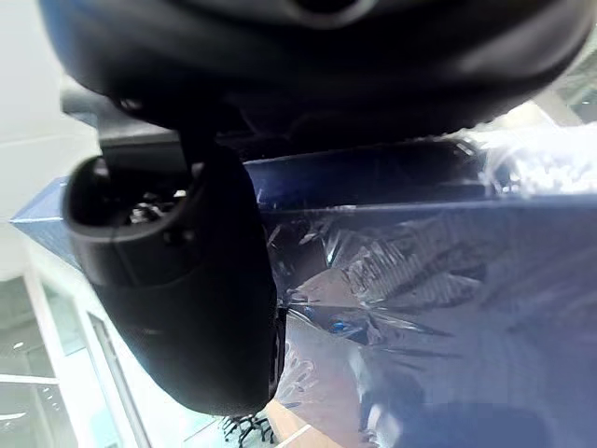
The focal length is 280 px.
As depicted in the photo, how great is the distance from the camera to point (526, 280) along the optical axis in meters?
0.068

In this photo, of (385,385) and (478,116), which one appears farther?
(385,385)

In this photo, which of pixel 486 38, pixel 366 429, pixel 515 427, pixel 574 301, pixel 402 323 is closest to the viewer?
pixel 486 38

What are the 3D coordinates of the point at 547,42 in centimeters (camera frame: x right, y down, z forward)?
(4.1, -3.2, 4.7)

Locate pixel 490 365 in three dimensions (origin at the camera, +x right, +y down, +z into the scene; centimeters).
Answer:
(6.0, 4.4, 9.2)

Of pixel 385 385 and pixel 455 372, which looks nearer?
pixel 455 372

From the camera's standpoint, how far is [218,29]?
40 mm

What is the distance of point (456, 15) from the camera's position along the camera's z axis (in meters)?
0.043

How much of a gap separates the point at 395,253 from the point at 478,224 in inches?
0.80

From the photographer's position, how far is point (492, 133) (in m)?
0.066

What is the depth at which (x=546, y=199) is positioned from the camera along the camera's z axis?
2.21 inches

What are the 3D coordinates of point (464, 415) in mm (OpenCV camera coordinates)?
(67, 79, 119)

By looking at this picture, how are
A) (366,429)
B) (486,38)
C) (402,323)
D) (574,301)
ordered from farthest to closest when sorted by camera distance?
(366,429)
(402,323)
(574,301)
(486,38)

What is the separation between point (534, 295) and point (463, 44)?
2.41 inches

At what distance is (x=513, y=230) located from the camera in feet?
0.200

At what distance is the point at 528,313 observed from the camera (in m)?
0.074

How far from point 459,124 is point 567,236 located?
0.033m

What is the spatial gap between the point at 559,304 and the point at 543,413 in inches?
2.46

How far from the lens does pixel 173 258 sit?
0.050 metres

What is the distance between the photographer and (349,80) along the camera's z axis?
49 millimetres

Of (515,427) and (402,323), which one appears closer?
(402,323)

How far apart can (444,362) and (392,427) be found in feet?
0.259
